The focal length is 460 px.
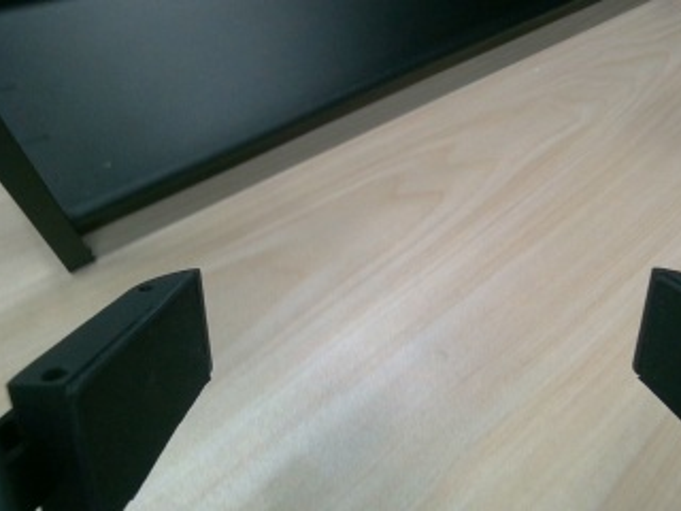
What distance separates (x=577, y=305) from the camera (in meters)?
0.22

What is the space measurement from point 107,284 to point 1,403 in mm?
61

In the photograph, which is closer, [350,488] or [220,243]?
[350,488]

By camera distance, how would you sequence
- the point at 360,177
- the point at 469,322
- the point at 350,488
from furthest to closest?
the point at 360,177
the point at 469,322
the point at 350,488

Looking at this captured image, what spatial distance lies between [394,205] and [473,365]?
0.10 m

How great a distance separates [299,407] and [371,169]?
14.7cm

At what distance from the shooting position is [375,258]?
23.5cm

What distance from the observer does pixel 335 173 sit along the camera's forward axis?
0.27 meters

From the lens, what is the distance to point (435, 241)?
0.24 meters

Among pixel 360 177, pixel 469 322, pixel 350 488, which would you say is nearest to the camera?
pixel 350 488

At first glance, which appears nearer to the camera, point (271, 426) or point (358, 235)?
point (271, 426)

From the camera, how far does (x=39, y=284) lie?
0.727ft

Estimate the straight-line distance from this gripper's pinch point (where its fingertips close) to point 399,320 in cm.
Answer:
10.4

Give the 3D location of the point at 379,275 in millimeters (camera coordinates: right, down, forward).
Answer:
(20, 10, 228)

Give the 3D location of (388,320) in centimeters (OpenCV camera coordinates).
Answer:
(2.2, 3.0, 21.3)

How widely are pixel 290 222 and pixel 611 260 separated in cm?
17.3

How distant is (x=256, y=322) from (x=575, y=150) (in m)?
0.23

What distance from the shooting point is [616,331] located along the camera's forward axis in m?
0.21

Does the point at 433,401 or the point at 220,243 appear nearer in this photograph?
the point at 433,401

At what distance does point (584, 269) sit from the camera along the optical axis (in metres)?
0.23

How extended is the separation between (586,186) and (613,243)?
45mm

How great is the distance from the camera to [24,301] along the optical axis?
21.5 cm

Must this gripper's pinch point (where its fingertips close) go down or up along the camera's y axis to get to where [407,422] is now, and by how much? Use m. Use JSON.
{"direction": "down", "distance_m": 0.060}

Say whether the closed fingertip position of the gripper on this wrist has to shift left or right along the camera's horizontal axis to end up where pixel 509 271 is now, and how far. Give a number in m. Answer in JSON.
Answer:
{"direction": "right", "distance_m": 0.069}

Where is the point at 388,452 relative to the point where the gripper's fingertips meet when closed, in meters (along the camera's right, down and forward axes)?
(0.001, 0.068, 0.065)

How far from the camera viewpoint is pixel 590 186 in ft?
0.89

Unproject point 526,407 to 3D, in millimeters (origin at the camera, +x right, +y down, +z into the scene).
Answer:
(78, 64, 187)
